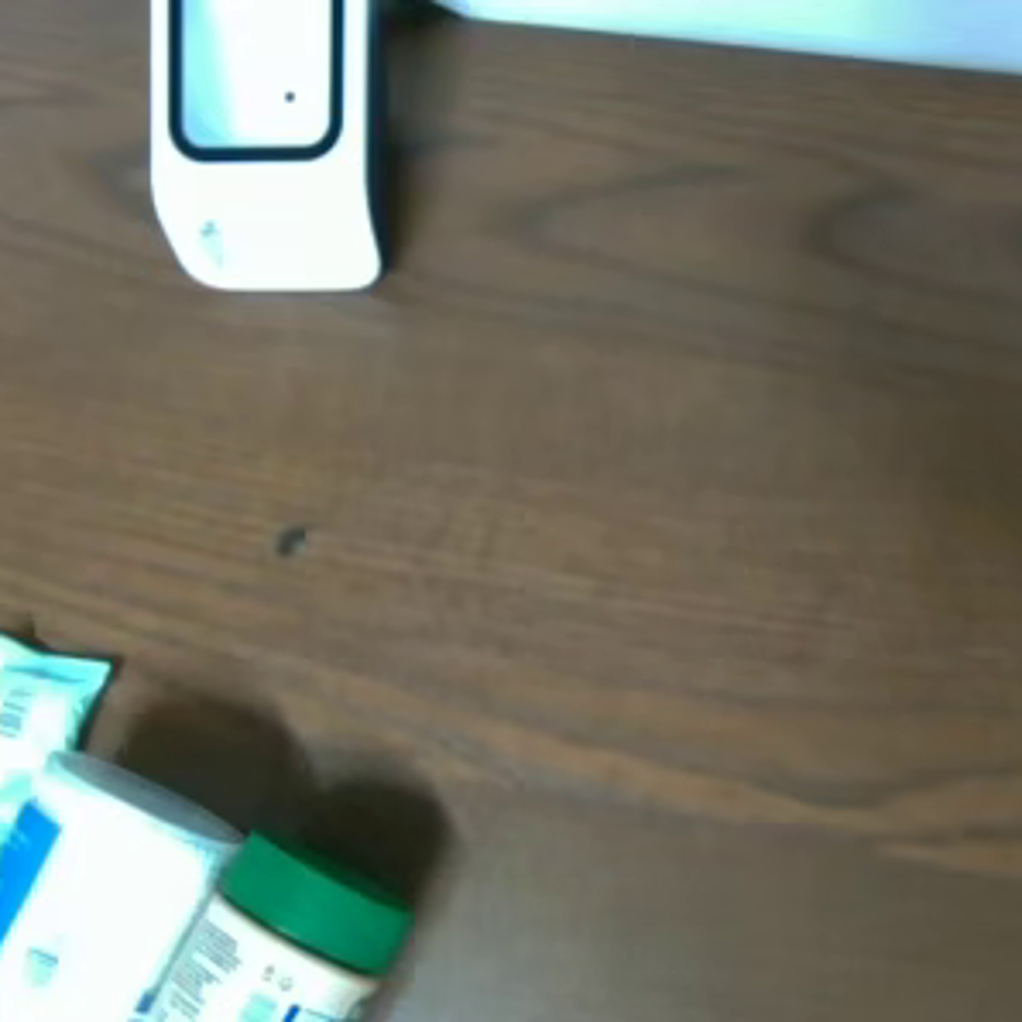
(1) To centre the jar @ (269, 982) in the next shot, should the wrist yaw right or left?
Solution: left
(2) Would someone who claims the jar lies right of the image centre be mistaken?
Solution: yes
